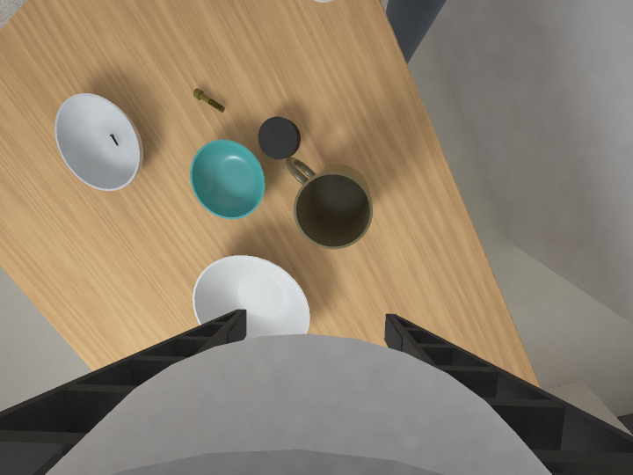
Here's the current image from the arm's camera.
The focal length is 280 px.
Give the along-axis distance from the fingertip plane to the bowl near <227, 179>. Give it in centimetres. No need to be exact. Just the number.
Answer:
27
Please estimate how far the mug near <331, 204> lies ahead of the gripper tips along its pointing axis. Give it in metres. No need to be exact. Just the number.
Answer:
0.26
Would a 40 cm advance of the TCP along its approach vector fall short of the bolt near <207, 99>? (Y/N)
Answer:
N
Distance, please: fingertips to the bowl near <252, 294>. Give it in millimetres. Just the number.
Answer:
341
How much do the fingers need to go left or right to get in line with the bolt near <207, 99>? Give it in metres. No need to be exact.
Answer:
left: 0.15
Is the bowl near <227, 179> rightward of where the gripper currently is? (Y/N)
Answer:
N
